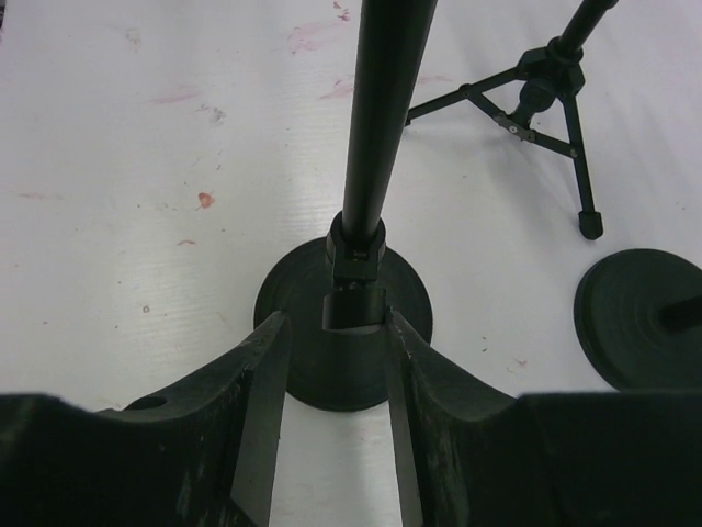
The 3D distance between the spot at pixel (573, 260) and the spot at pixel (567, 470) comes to 31.9 centimeters.
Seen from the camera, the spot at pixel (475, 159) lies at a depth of 33.8 centimeters.
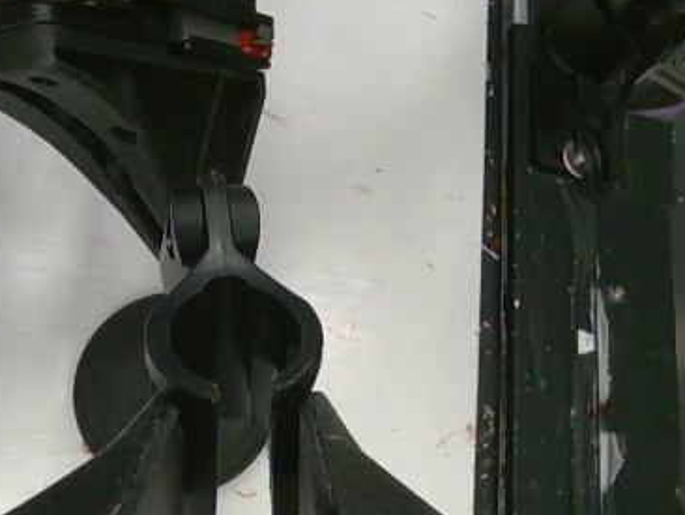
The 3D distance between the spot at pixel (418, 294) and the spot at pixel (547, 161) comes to 14.0 centimeters.
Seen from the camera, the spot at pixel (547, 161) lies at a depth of 53.0 centimeters.
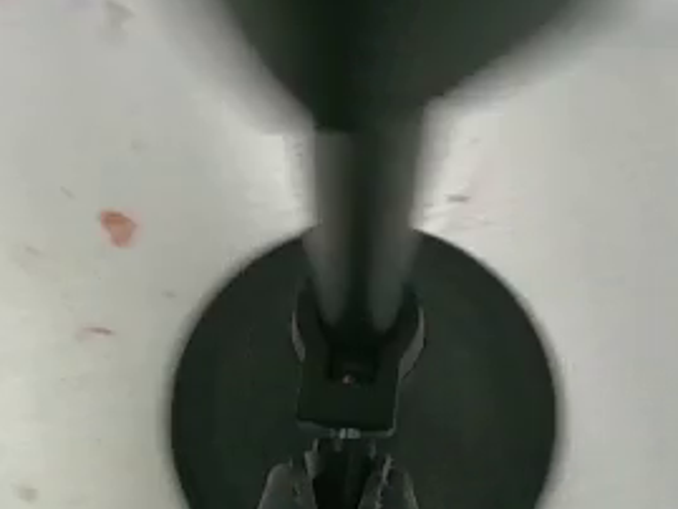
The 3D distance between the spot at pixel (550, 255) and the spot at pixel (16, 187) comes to 17.1 centimeters.
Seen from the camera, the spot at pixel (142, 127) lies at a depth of 33.1 centimeters.
